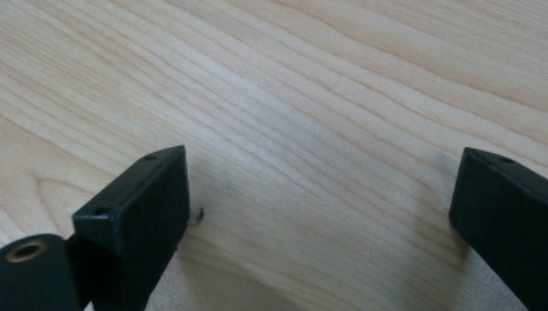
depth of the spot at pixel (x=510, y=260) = 2.7 inches.
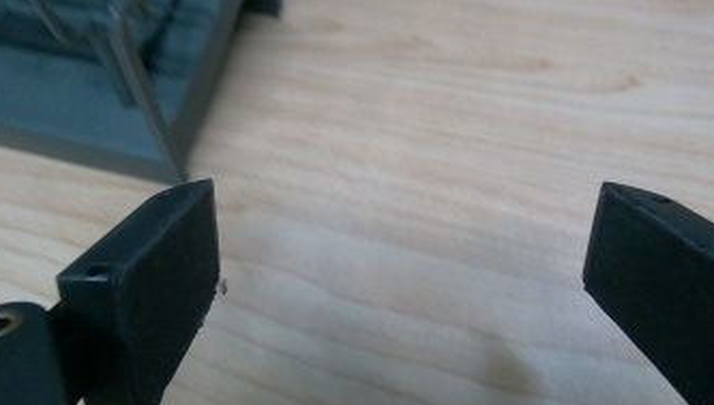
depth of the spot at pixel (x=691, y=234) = 2.8 inches.
